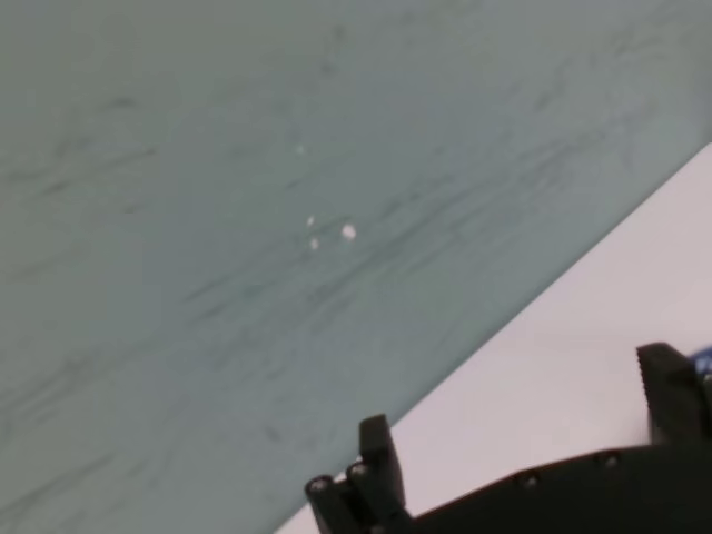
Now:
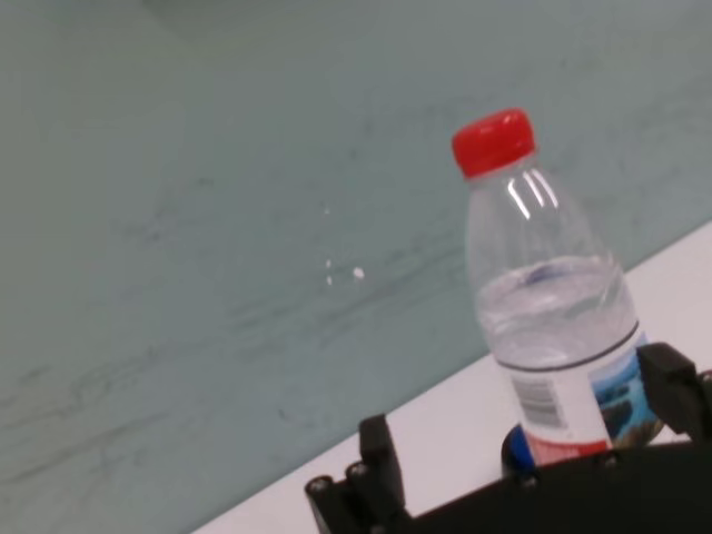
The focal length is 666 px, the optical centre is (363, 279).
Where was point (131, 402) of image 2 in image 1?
[44, 452]
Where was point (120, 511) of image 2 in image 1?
out of view
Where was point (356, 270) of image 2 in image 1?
[346, 229]
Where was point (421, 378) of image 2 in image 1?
[434, 367]
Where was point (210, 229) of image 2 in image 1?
[144, 173]
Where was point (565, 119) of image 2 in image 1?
[551, 37]
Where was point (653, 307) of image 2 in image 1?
[688, 244]
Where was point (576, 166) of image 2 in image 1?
[567, 93]
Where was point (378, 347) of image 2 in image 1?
[382, 330]
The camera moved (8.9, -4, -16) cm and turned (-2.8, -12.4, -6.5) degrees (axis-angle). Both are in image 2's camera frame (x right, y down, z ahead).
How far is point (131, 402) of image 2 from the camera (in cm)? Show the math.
In image 1: (44, 452)
Lens distortion: small
Without the rotation = (44, 452) rotated by (2.8, 12.4, 6.5) degrees = (195, 380)
Parallax in x = 195 - 131 = 64 px
Pixels from centre = 195 - 363 = -168 px
Depth = (focal length × move right - pixels from centre × move ahead) / parallax = (666 × 8.9 - (-168) × (-16)) / 64 = (5927.4 - 2688) / 64 = 3239.4 / 64 = 50.6 cm
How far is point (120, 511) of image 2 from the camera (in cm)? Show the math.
In image 1: out of view, so can't triangulate
Depth by eye ≈ 50.8 cm
